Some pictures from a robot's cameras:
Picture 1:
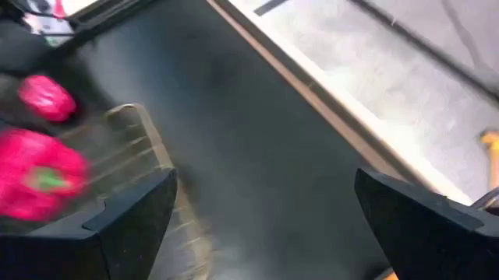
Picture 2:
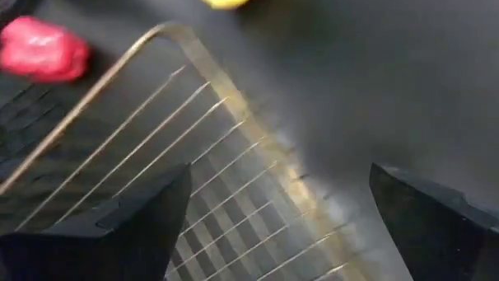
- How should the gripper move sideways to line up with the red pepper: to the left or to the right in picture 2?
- left
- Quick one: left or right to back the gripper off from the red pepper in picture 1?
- right
